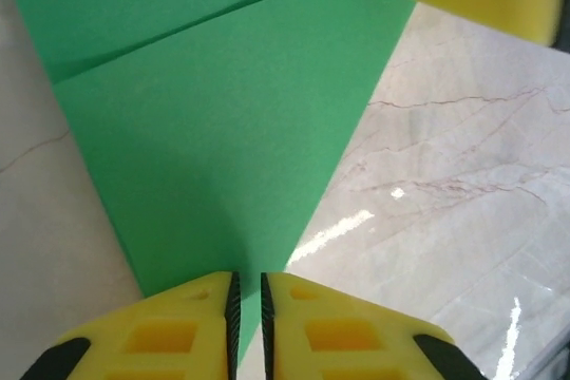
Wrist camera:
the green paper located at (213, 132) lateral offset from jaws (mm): left: 7
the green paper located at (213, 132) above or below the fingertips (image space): above
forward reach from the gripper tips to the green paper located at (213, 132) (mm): 6
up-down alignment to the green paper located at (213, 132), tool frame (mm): up: 37
